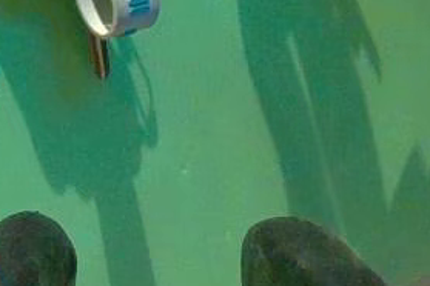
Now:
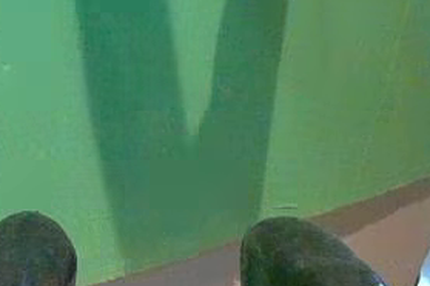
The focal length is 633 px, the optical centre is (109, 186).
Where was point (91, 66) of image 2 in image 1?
[270, 145]
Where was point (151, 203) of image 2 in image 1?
hidden
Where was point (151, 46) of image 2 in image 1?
[333, 108]
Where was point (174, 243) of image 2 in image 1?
out of view
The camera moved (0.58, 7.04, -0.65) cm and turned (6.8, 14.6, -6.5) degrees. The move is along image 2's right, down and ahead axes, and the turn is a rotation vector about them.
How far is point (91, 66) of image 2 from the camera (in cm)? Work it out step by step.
Match in image 1: (270, 145)
Lens distortion: small
Corrected for the turn = (270, 145) rotated by (-6.8, -14.6, 6.5) degrees = (105, 229)
Disparity in y = 229 - 66 = 163 px
Pixels from centre = 229 - 186 = 43 px
Depth = (focal length × move down - pixels from centre × move ahead) / disparity = (633 × 7.04 - 43 × (-0.65)) / 163 = (4456.32 - (-27.95)) / 163 = 4484.27 / 163 = 27.5 cm
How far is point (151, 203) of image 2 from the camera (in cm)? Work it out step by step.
Match in image 1: hidden, so can't triangulate
Depth by eye ≈ 33.4 cm
